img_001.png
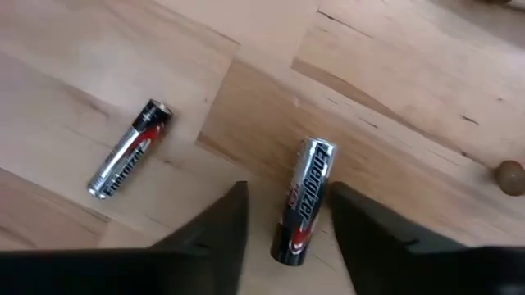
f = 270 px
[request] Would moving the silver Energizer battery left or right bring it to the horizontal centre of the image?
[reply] right
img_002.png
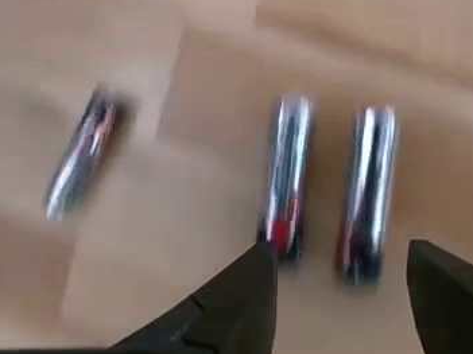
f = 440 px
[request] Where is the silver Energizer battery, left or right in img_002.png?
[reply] right
